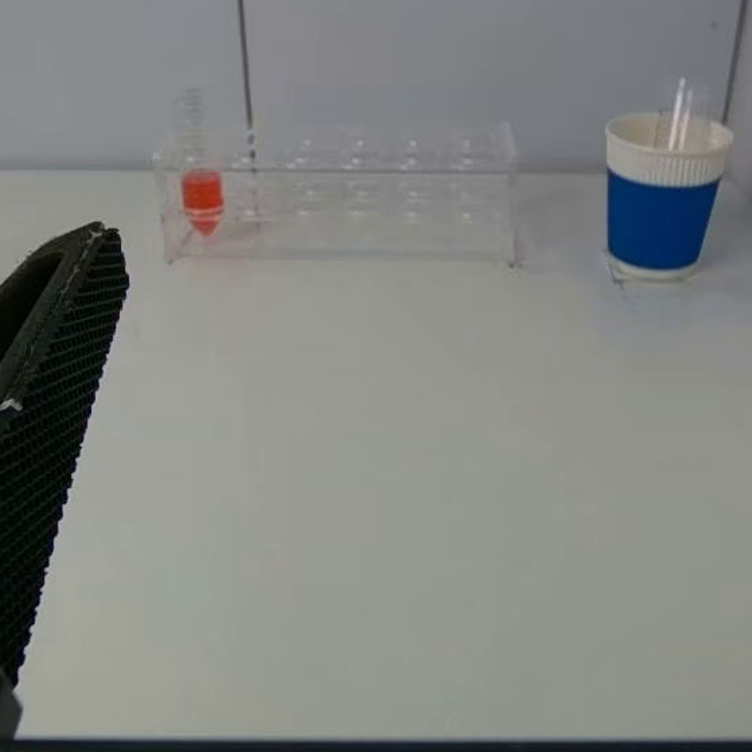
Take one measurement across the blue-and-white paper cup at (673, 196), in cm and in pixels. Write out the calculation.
Physical span ≈ 6.3 cm
Opposite edges: (608, 196), (715, 196)
Span in pixels = 715 - 608 = 107 px
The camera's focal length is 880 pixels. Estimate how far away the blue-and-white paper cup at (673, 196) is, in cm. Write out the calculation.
Distance from the camera = focal length × physical span / span in pixels = 880 × 6.3 / 107 = 51.8 cm
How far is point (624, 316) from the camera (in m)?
0.520
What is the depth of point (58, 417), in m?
0.100
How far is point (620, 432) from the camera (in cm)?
42.0
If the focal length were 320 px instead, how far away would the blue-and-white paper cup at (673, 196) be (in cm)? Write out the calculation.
Distance from the camera = focal length × physical span / span in pixels = 320 × 6.3 / 107 = 18.8 cm
